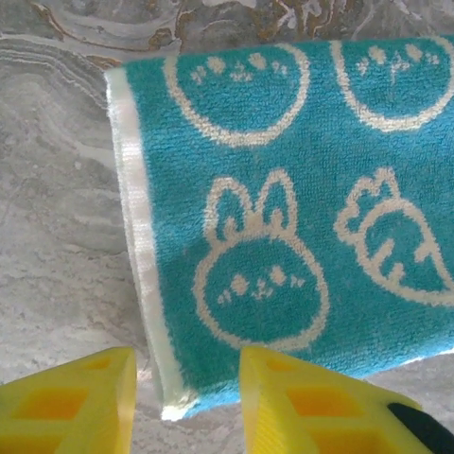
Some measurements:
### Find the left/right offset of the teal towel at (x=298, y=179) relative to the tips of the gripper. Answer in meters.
Probably 0.038 meters right.

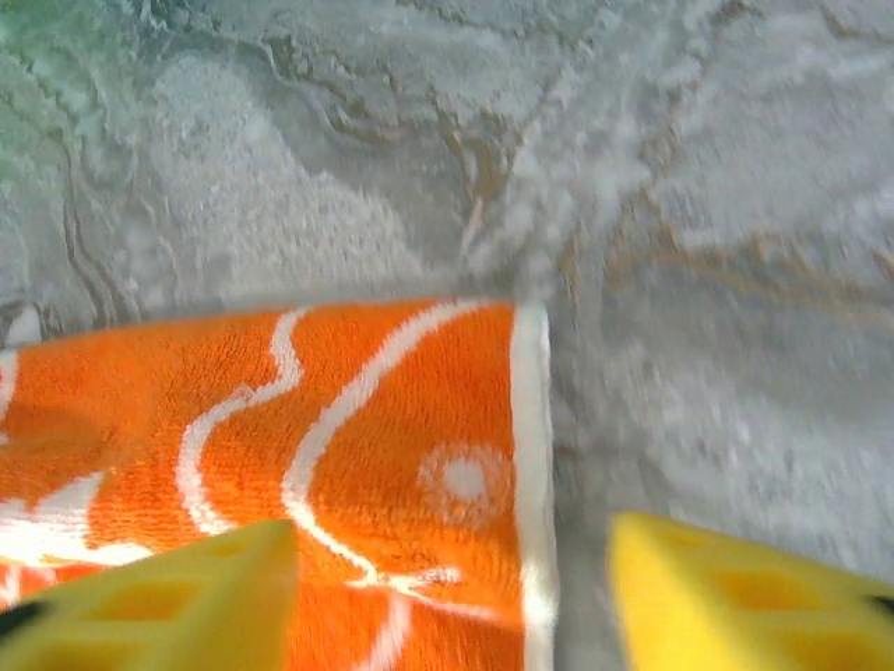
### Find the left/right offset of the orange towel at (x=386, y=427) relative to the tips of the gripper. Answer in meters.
Probably 0.016 meters left.

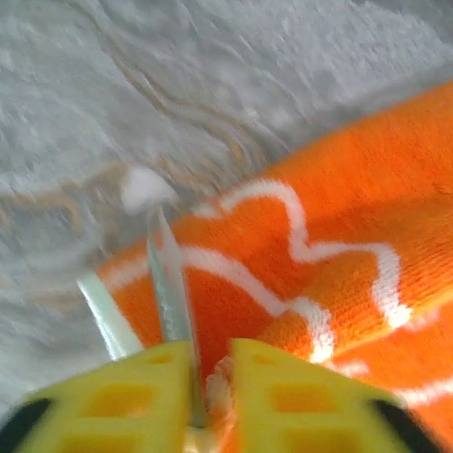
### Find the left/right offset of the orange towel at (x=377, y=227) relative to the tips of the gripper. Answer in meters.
Probably 0.057 meters right.

